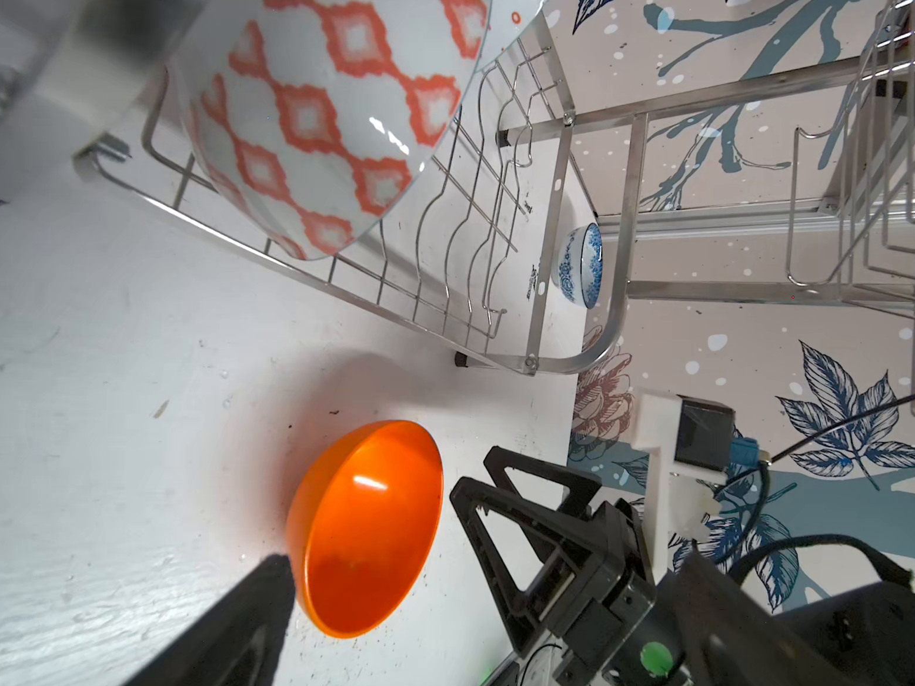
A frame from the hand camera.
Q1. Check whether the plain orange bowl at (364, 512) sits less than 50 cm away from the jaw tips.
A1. Yes

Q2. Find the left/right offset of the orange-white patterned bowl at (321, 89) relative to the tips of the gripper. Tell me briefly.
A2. Best guess: 3.7 cm left.

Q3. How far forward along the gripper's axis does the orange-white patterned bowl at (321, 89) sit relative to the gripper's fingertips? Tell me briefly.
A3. About 4.8 cm along the axis.

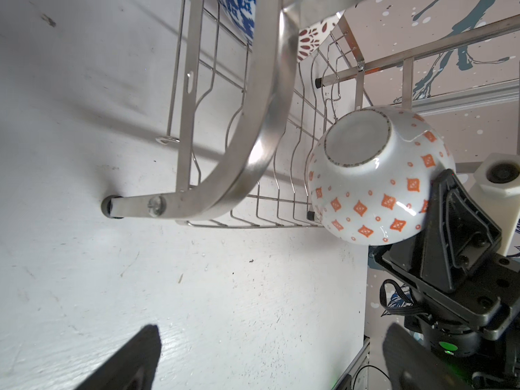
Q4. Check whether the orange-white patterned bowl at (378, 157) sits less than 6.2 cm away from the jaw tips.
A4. No

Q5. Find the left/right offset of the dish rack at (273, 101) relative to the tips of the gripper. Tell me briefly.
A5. Best guess: 0.2 cm right.

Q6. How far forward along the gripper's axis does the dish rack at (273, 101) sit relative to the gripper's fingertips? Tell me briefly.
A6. About 2.0 cm along the axis.

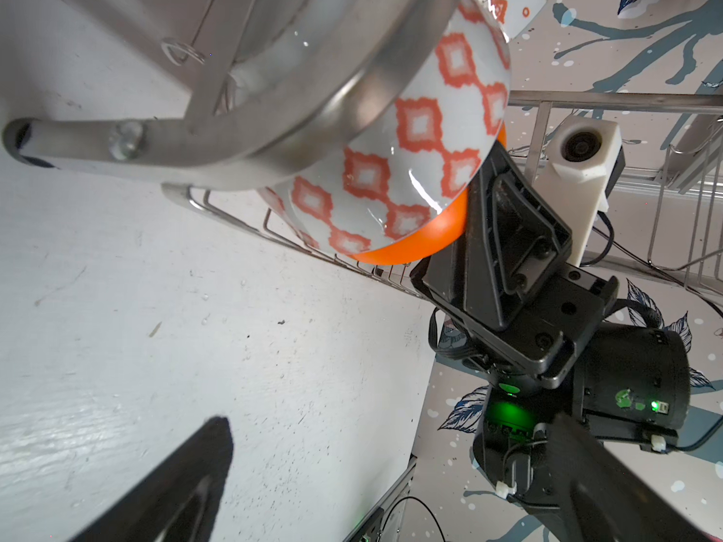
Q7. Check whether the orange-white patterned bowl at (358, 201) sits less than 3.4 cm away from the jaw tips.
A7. No

